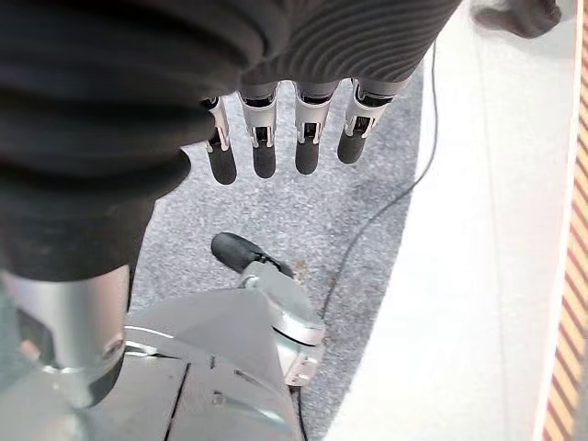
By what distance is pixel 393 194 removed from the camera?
0.707 m

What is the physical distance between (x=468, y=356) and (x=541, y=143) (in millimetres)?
602

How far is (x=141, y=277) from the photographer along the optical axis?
0.616 m

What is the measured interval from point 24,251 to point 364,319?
67.3cm

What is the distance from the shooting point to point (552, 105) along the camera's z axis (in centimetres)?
80.9

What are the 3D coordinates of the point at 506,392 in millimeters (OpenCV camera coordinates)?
(516, 356, 673)

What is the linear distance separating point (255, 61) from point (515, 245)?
0.884 m

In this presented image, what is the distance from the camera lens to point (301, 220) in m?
0.670

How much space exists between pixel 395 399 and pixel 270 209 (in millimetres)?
502

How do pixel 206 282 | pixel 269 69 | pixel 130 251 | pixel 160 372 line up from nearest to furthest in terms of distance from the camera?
1. pixel 130 251
2. pixel 269 69
3. pixel 160 372
4. pixel 206 282

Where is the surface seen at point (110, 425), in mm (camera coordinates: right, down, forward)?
(-55, 60, 93)

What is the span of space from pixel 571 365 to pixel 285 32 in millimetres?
1013

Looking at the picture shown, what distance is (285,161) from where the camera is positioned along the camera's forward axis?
0.684 metres

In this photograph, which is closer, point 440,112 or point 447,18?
point 447,18

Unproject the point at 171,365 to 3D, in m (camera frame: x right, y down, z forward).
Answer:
(-0.049, 0.056, 0.129)

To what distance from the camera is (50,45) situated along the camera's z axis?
36 millimetres

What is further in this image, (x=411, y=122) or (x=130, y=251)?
(x=411, y=122)

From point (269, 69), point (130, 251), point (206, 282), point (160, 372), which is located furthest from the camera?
point (206, 282)

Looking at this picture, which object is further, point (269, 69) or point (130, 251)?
point (269, 69)

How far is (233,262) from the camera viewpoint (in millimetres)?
623

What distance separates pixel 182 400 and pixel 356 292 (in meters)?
0.590

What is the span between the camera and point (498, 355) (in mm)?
681

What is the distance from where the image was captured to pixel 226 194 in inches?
25.90
